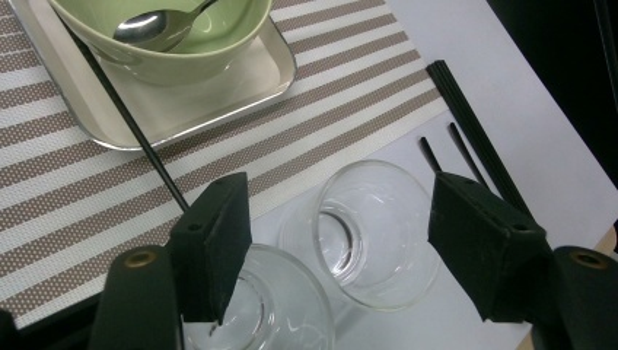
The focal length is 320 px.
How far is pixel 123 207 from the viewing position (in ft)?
0.629

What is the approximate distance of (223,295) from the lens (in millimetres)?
70

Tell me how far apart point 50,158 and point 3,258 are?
5.8 cm

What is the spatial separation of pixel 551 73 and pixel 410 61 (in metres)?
0.269

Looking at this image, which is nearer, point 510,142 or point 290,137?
point 290,137

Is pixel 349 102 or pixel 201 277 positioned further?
pixel 349 102

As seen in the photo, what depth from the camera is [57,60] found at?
19.6cm

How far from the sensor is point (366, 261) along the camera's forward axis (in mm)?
239

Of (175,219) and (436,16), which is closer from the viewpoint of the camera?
(175,219)

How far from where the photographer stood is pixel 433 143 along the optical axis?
0.975 feet

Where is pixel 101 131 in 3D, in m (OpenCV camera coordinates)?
(-0.128, -0.027, 0.193)

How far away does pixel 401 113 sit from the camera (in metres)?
0.293

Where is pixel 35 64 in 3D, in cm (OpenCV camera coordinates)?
(-17.2, -6.9, 19.7)

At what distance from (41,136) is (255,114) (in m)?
0.133

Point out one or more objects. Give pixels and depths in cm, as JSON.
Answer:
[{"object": "green bowl", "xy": [171, 66], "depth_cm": 16.7}, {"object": "small metal tray", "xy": [219, 88], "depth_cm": 23.2}]

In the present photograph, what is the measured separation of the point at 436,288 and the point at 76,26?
0.287m

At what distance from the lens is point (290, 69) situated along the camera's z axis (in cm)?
24.3

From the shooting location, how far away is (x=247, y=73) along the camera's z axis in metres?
0.243
